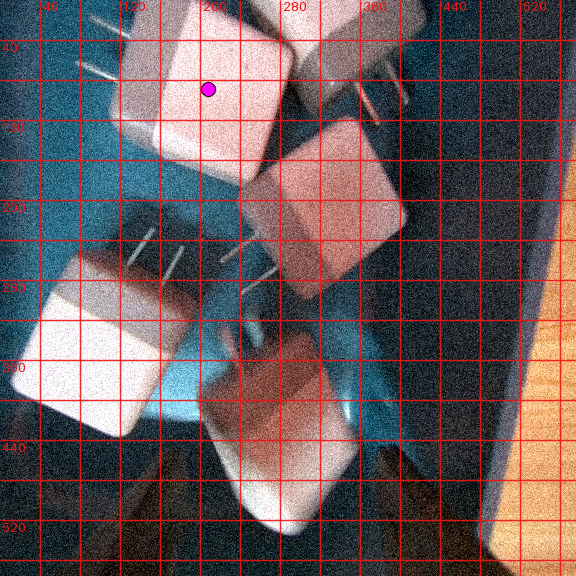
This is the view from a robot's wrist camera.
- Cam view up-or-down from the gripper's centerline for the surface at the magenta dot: Up.
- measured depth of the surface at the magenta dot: 0.09 m.
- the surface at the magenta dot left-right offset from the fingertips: Left 0.02 m.
